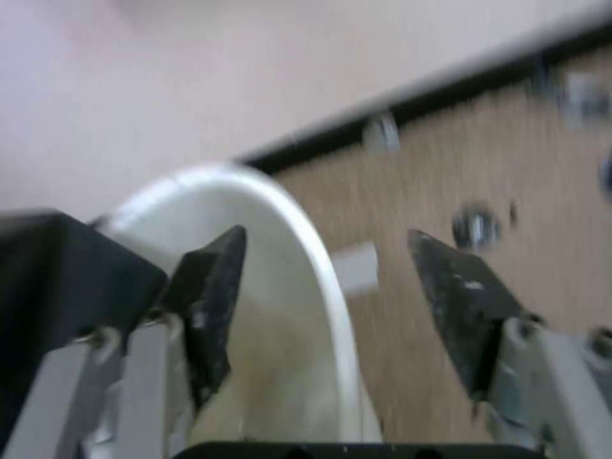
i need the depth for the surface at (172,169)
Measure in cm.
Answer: 58.6 cm.
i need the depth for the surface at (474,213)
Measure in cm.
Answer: 47.1 cm.
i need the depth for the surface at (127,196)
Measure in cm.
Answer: 62.4 cm.
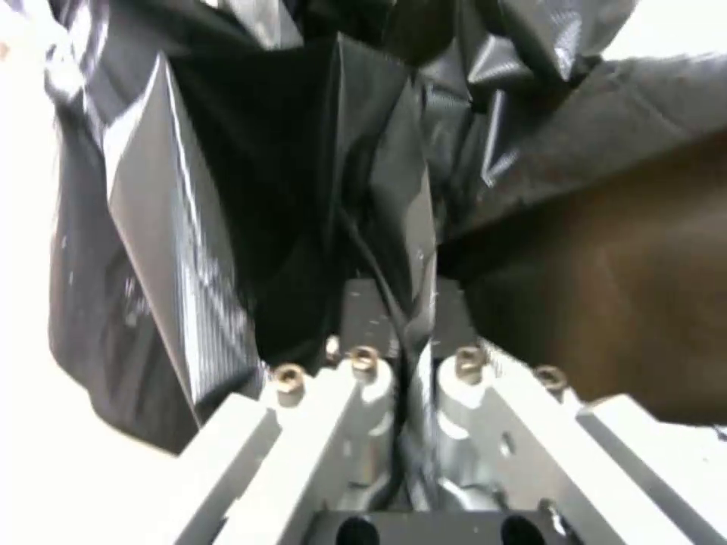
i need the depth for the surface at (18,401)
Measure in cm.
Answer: 20.0 cm.
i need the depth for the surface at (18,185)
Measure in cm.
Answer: 19.3 cm.
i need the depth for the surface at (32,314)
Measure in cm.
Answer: 20.1 cm.
